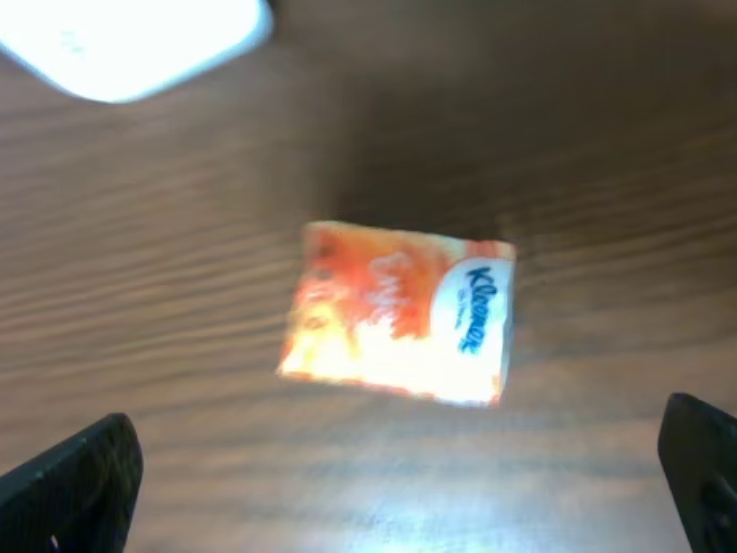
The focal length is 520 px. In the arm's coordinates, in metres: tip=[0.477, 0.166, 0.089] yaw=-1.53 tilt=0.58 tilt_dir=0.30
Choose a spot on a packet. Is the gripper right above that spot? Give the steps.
Packet: pixel (401, 311)
Spot straight below the gripper: (431, 394)
Offset right in the picture ≈ -0.007 m
Offset up in the picture ≈ 0.028 m
Picture right, in the arm's axes = (cos(yaw), sin(yaw)) = (cos(-1.53), sin(-1.53)) = (0.041, -0.999)
Picture up, in the arm's axes = (-sin(yaw), cos(yaw)) = (0.999, 0.041)
Move = offset right · picture right + offset up · picture up = -0.007 · (0.041, -0.999) + 0.028 · (0.999, 0.041) = (0.028, 0.008) m
Goal = tip + move = (0.477, 0.166) + (0.028, 0.008) = (0.505, 0.174) m
Distance to move = √(0.028² + 0.008²) = 0.029 m
Lined up (within 0.02 m)? 0.029 ≥ 0.02, so no
